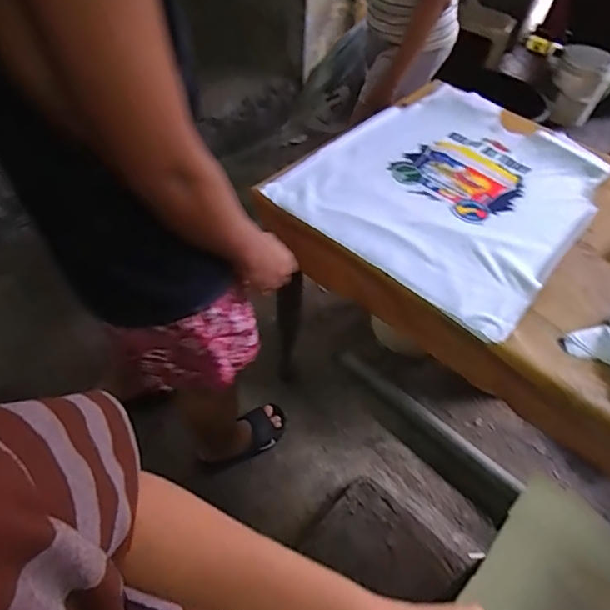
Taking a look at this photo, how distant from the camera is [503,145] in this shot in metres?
1.235

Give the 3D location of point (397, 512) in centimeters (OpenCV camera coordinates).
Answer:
(23.7, 52.9, 134.0)

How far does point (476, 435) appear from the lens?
153.2 centimetres

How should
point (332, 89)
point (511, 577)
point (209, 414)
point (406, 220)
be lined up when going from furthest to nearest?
point (332, 89), point (209, 414), point (406, 220), point (511, 577)

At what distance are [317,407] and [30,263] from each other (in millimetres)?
1021

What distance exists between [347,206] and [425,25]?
0.823m

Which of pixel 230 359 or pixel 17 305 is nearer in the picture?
pixel 230 359

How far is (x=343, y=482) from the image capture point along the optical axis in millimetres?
1404

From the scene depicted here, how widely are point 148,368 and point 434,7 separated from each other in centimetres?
128.8

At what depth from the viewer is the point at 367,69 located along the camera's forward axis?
1.721 metres

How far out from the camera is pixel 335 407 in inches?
64.54

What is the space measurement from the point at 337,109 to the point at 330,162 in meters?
1.038

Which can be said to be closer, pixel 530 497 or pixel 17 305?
pixel 530 497

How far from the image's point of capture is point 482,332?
2.813ft

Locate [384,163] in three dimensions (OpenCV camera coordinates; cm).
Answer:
(18.0, -32.0, 113.5)

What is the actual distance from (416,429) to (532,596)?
80.4 centimetres

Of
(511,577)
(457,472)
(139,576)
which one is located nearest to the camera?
(139,576)

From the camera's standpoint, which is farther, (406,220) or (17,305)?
(17,305)

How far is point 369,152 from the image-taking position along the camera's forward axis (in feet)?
3.781

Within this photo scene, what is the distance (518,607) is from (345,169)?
839 millimetres

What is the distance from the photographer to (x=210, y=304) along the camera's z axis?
763mm

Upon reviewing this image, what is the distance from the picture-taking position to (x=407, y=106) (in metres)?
1.295

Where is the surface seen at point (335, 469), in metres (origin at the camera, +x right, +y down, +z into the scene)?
(0.084, 0.451, 1.432)
